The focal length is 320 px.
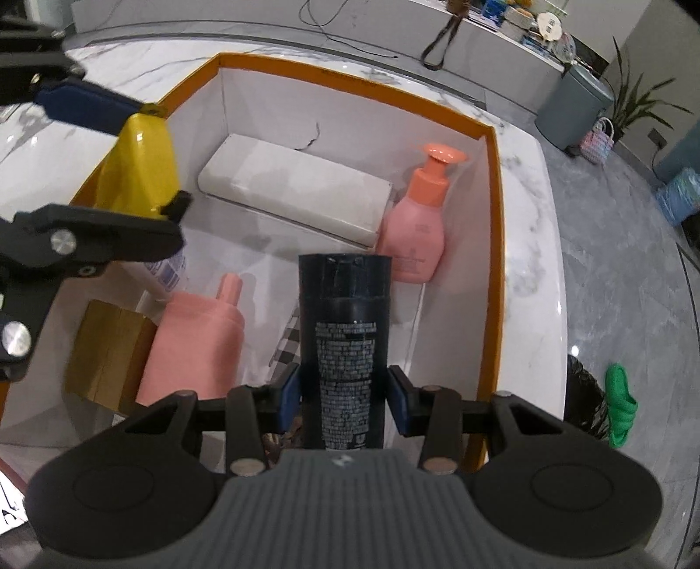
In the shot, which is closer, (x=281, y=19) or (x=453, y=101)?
(x=453, y=101)

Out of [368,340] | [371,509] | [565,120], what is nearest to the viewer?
[371,509]

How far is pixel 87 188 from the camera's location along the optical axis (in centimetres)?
11.5

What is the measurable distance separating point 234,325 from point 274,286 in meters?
0.058

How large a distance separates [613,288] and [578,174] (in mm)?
570

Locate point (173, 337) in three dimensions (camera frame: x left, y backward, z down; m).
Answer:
(0.090, -0.156, 0.022)

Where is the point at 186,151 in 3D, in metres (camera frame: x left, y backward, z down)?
(0.110, -0.195, -0.100)

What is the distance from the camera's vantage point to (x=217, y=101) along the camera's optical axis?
201 millimetres

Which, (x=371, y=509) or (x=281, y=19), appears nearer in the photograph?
(x=371, y=509)

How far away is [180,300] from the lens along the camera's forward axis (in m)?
0.173

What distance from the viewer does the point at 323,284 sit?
0.117 m

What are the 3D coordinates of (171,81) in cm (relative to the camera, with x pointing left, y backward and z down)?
(22.8, -32.1, -28.2)

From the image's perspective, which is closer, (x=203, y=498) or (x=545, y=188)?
(x=203, y=498)

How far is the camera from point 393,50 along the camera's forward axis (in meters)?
1.213

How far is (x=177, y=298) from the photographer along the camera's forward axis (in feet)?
0.574

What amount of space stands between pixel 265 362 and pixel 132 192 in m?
0.142

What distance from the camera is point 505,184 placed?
33.4 cm

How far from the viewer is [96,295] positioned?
5.93 inches

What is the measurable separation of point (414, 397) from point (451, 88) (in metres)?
1.469

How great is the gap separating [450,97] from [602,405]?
58.5 cm

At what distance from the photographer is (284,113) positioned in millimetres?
221

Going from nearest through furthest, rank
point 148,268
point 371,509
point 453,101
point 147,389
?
1. point 371,509
2. point 147,389
3. point 148,268
4. point 453,101

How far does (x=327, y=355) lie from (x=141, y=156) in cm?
10.0
